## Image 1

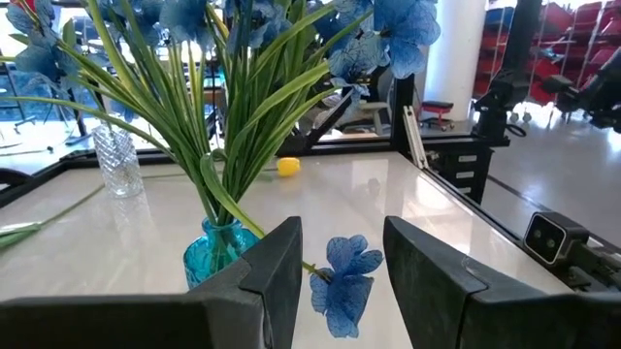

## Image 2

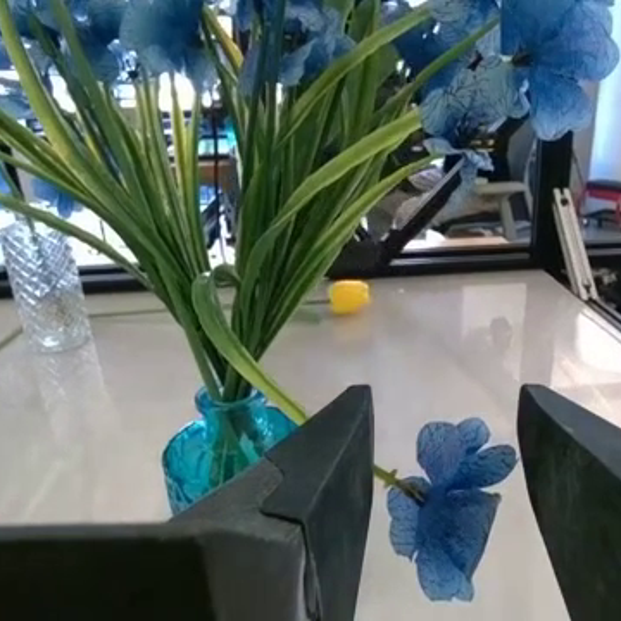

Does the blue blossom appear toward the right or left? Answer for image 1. right
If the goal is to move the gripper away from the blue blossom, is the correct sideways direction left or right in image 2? left
